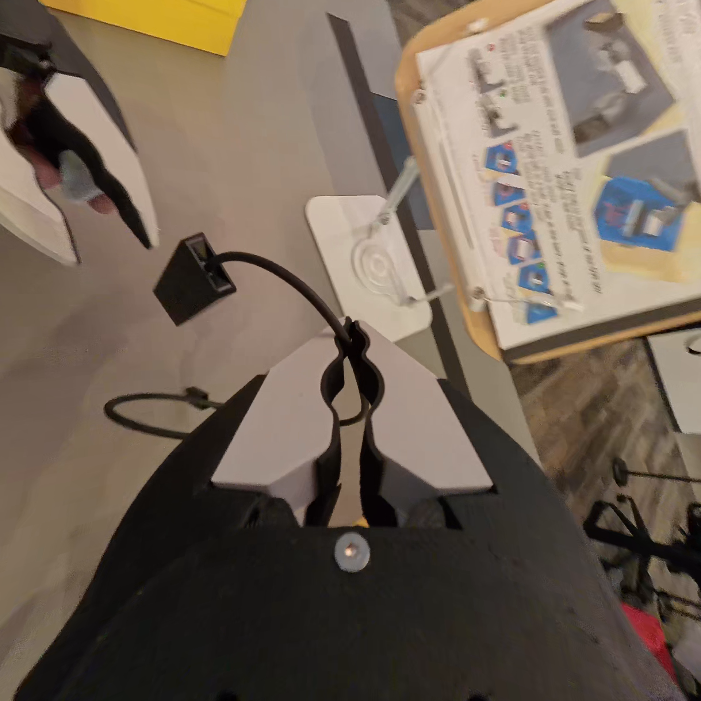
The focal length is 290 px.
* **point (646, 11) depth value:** 9.7 inches
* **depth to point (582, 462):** 85.0 inches
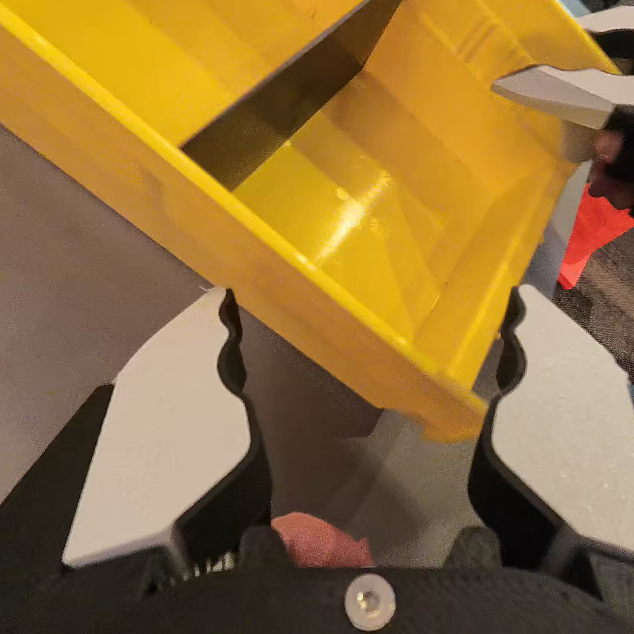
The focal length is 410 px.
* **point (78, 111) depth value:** 5.0 inches
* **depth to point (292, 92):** 7.5 inches
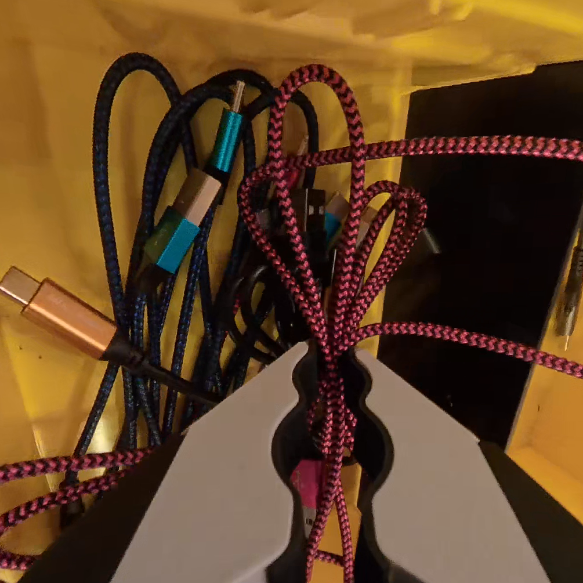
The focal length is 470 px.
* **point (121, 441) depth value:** 6.0 inches
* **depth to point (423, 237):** 6.3 inches
